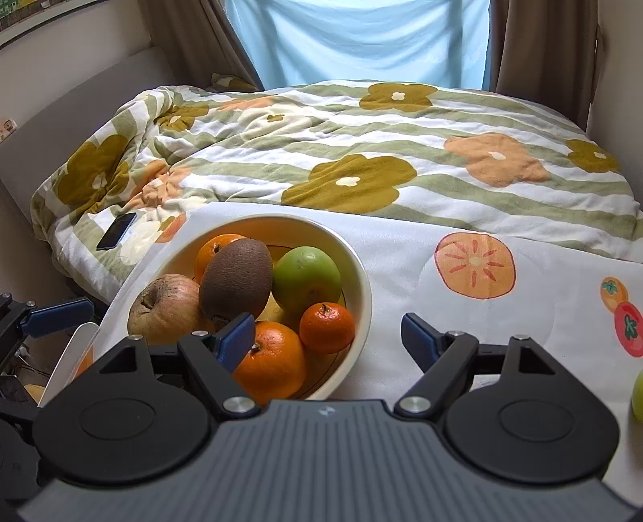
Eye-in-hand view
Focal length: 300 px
what is distance between the kiwi at pixel (237, 283) and the point at (125, 261)
(Unit: cm) 56.1 cm
is the dark phone at pixel (116, 231) more distant from the lens than the kiwi at pixel (237, 283) yes
Identify the one closer to the camera: the point at (191, 270) or the cream bowl at pixel (363, 281). the cream bowl at pixel (363, 281)
In this picture, how far from the camera is the green apple at pixel (305, 278), in cm? 20.6 cm
What depth would a depth sensor at the camera report for the small mandarin at pixel (327, 327), in cm? 18.4 cm
What's the z-distance of the point at (287, 90) from the camera, in cm? 116.4 cm
How far from the camera would you say the point at (496, 185) is, in cm? 59.8 cm
